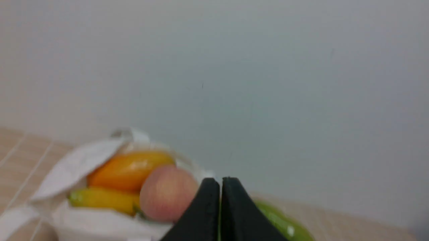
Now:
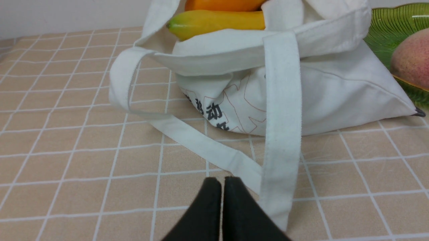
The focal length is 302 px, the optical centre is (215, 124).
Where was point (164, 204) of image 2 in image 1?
out of view
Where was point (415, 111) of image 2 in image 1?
hidden
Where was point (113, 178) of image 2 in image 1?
out of view
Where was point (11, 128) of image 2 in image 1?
out of view
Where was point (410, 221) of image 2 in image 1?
out of view
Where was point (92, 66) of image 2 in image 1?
out of view
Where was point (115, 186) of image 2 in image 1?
out of view
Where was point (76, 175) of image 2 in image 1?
out of view
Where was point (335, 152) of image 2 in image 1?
out of view
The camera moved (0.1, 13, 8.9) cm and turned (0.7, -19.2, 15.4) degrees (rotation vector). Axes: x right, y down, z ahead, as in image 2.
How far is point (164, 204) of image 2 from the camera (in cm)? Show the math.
In image 1: out of view, so can't triangulate
Depth: about 26.8 cm
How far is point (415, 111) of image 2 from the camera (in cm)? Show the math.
In image 1: hidden, so can't triangulate
Depth: about 30.3 cm
